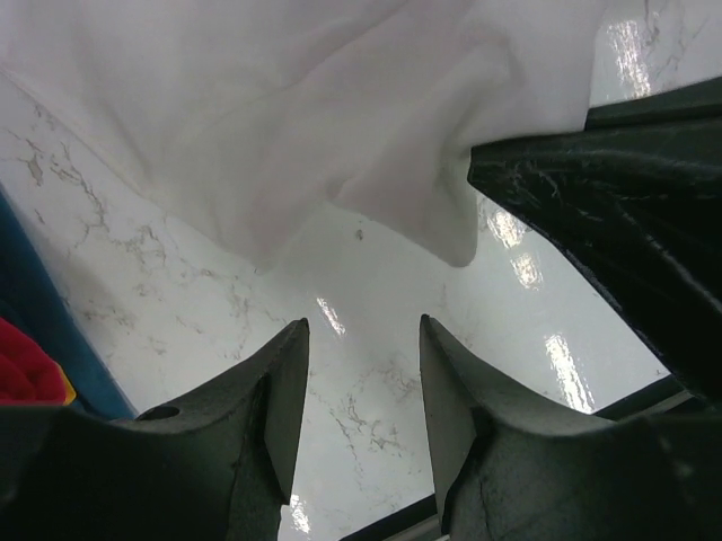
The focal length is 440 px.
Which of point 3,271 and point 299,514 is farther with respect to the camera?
point 299,514

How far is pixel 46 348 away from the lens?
0.702ft

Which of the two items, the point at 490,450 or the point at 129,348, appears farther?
the point at 129,348

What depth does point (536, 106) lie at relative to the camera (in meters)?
0.101

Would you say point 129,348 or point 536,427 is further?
point 129,348

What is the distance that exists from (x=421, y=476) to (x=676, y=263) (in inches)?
9.33

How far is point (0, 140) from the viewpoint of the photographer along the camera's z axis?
0.192 metres

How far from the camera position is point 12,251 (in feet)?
0.659

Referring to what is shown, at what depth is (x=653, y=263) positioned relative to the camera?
94mm

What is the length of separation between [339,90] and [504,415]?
172mm

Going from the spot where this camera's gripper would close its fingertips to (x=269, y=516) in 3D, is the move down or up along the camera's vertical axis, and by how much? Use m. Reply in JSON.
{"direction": "down", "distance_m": 0.032}

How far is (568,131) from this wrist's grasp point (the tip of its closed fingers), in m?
0.085

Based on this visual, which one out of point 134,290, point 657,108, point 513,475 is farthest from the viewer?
point 134,290

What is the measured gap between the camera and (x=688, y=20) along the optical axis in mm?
212

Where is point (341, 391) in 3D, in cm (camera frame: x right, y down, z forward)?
(-1.5, 6.9, 25.5)

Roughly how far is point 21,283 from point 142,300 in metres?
0.052

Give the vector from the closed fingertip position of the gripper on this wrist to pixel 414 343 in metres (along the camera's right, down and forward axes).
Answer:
(0.028, 0.022, 0.101)

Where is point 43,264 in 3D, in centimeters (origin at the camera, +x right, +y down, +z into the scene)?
(-15.5, -0.4, 21.0)

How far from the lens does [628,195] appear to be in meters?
0.087

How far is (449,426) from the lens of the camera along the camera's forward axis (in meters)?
0.095

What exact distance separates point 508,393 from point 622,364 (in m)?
0.234

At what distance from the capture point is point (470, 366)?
101 millimetres

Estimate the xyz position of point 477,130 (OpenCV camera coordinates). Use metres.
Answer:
(0.029, -0.037, 0.114)

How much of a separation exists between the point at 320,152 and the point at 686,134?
0.157 metres

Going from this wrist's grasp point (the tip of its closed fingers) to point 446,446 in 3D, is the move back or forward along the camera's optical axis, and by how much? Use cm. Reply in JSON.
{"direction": "back", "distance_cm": 4.9}

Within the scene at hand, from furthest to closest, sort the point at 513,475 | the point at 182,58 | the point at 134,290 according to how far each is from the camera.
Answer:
1. the point at 134,290
2. the point at 182,58
3. the point at 513,475

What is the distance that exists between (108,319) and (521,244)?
22.0 cm
